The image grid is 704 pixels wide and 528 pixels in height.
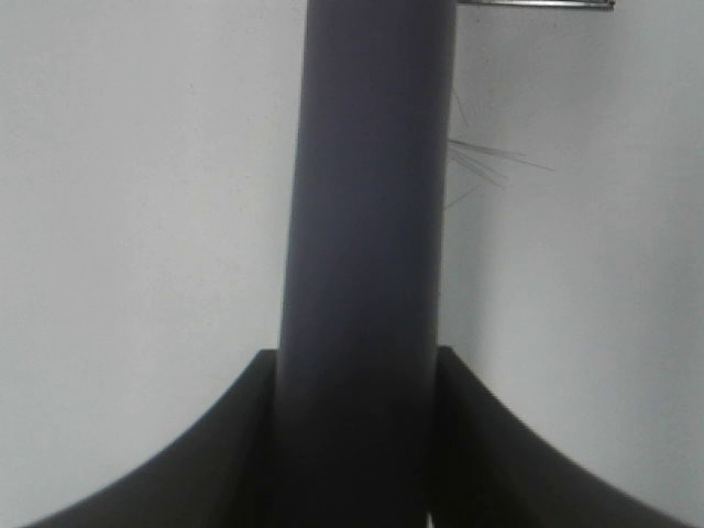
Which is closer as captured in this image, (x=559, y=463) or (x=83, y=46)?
(x=559, y=463)

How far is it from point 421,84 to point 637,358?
0.645 feet

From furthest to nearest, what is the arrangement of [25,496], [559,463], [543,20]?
[25,496]
[543,20]
[559,463]

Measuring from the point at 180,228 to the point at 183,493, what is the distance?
0.589 ft

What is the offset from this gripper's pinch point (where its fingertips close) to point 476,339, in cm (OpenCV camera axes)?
(5.4, 1.0, 12.0)

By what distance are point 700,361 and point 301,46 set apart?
218 millimetres

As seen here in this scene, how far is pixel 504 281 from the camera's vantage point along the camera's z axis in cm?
23.8

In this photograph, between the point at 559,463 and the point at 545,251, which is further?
the point at 545,251

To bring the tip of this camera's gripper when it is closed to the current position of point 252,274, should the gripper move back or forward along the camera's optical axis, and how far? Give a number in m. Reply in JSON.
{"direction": "forward", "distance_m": 0.116}

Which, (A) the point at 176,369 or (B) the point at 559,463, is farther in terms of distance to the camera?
(A) the point at 176,369

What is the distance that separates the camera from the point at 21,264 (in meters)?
0.236

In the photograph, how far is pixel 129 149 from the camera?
23.0 centimetres

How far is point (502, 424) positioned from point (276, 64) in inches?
7.14

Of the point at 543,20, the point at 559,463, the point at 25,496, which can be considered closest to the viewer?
the point at 559,463

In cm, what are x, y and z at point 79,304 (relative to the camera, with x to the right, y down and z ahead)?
(-11.7, 2.5, 23.8)

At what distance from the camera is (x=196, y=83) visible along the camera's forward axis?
0.227 meters

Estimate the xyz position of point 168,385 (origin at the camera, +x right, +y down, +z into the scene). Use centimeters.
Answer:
(-8.0, 6.2, 24.3)

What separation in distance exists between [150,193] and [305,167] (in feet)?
0.500

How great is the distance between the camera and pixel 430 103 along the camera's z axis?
0.333ft

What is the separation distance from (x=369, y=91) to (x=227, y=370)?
0.175 meters

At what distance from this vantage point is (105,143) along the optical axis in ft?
0.754

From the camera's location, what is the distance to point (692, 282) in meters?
0.238

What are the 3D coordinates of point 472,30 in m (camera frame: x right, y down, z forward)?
(0.049, -0.087, 0.225)

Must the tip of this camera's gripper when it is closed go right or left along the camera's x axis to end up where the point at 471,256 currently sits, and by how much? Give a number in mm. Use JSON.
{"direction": "right", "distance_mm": 51}

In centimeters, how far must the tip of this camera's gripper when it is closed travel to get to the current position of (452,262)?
12.6

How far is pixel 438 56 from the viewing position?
10.4cm

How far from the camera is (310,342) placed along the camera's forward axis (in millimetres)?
95
